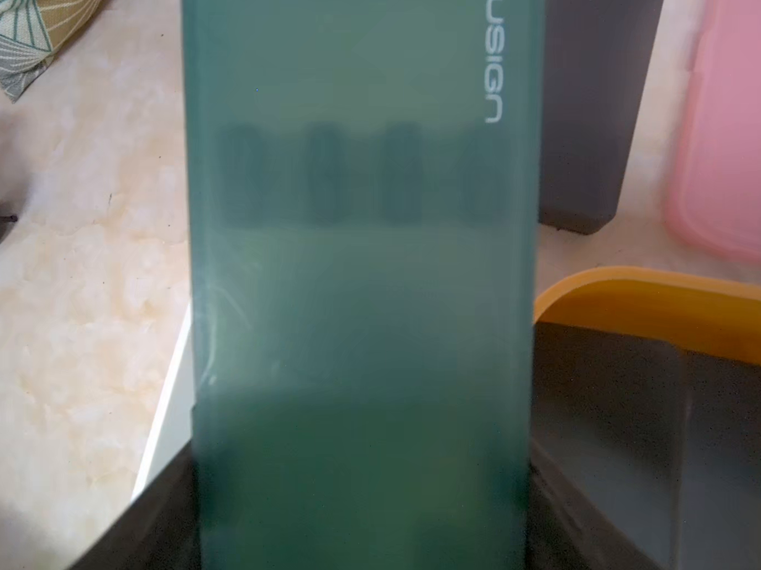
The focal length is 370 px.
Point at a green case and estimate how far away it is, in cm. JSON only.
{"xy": [363, 38], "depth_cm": 7.5}
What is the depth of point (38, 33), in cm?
32.5
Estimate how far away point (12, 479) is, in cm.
28.1
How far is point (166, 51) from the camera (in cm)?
33.7
